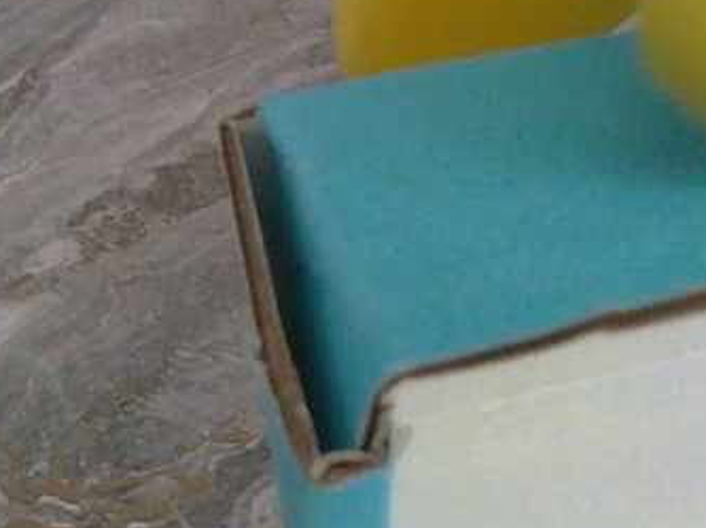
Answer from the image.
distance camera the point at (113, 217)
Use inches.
10.0

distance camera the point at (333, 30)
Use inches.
13.0

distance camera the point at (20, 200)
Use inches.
10.3

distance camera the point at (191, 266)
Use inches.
9.4

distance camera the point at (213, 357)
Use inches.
8.5

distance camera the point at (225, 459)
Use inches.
7.6

